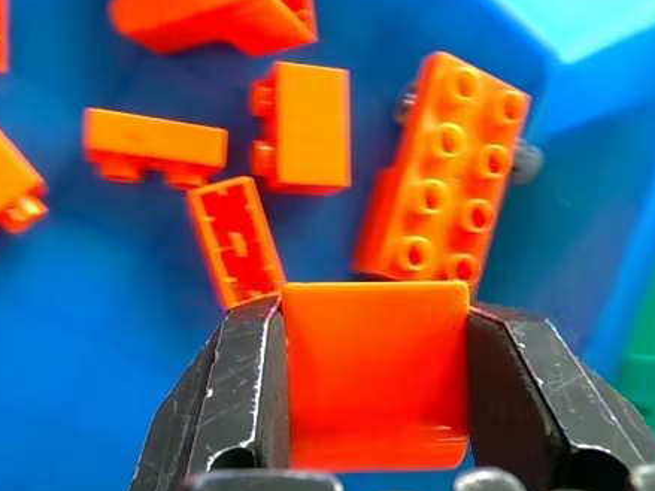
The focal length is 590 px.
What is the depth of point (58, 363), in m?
0.148
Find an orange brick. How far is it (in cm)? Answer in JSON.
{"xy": [436, 200], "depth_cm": 16.0}
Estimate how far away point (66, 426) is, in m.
0.148
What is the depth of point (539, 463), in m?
0.067
